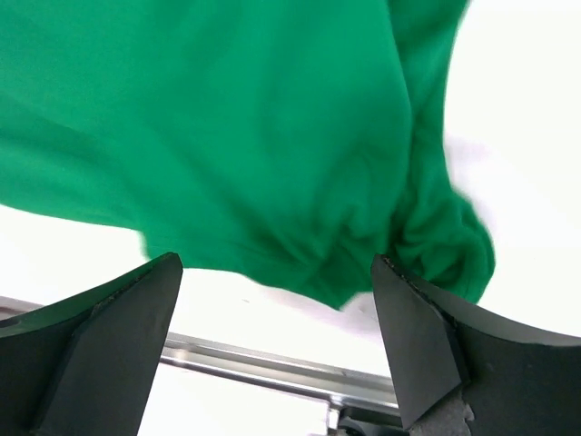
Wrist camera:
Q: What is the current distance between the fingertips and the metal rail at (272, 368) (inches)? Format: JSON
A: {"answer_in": 5.9}
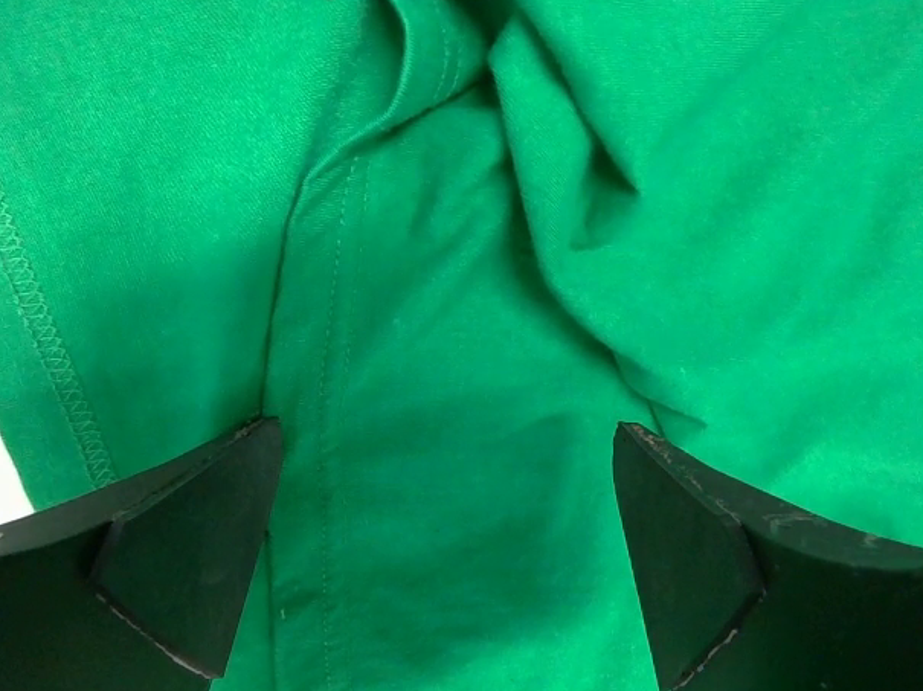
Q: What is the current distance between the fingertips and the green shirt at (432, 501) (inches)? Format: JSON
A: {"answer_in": 0.9}
